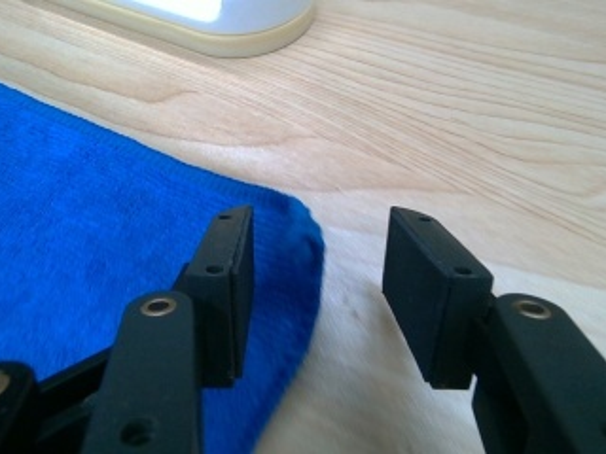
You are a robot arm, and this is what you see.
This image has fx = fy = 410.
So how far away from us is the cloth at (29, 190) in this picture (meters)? Approx. 0.137 meters
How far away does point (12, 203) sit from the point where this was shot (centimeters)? Approx. 13.5 centimeters
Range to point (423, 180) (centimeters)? Approx. 13.6 centimeters
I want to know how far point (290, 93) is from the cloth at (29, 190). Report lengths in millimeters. Approx. 100 millimeters
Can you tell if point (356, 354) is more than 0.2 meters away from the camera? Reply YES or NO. NO
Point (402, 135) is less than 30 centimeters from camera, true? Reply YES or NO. YES
